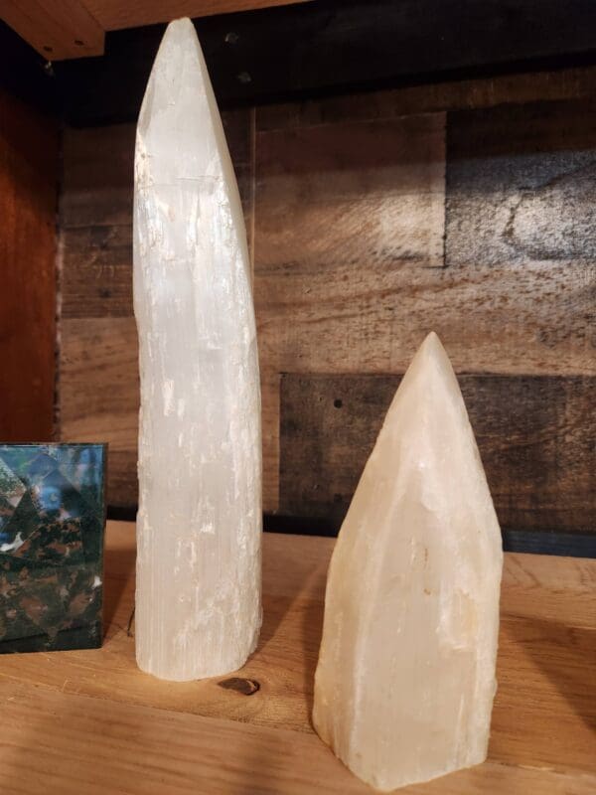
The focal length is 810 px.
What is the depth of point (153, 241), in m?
0.30
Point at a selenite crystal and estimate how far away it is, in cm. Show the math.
Position in the image: (194, 382)
Endpoints: (184, 19), (204, 675)
Size in the image = √((204 - 184)² + (675 - 19)²) = 656 px
Actual size ≈ 24.5 cm
Distance from the camera = focal length × actual size / size in the image = 810 × 24.5 / 656 = 30.3 cm
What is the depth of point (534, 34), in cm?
41.2
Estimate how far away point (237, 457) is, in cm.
30.4
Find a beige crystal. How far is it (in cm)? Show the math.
Position in the image: (412, 595)
Endpoints: (396, 786), (436, 337)
Size in the image = √((436 - 396)² + (786 - 337)²) = 451 px
Actual size ≈ 14.0 cm
Distance from the camera = focal length × actual size / size in the image = 810 × 14.0 / 451 = 25.1 cm
